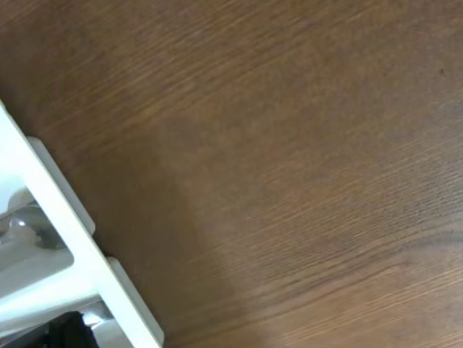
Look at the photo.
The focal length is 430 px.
| jaw tips to the spoon at (x=24, y=226) forward along the gripper's axis | 22.3 centimetres |
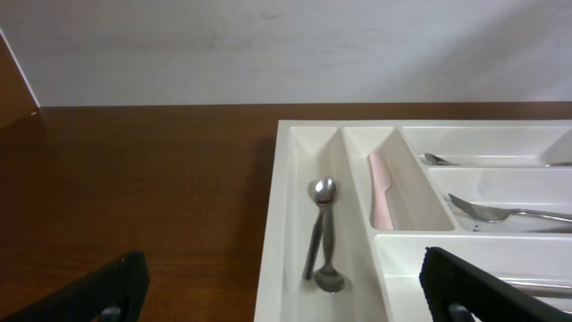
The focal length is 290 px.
| jaw tips to the spoon handle at (x=318, y=226) forward along the gripper's axis | 18.9 centimetres |
